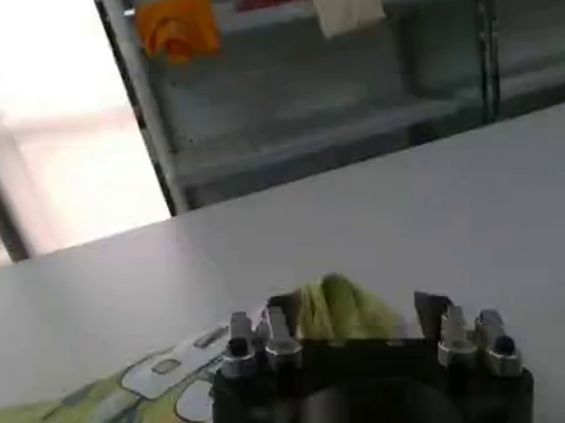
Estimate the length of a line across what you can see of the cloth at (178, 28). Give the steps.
Physical span ~ 18.6 cm
Endpoints: (141, 41), (214, 17)
Span in the image = sqrt((214 - 141)**2 + (41 - 17)**2) = 77 px
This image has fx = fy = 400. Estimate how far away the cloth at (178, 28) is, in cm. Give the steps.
Distance = focal length * physical span / span in the image = 400 * 18.6 / 77 = 96.6 cm
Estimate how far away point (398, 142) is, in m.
1.642
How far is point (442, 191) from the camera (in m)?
0.484
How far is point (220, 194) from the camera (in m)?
1.475
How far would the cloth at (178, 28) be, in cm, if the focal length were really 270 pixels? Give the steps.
Distance = focal length * physical span / span in the image = 270 * 18.6 / 77 = 65.2 cm
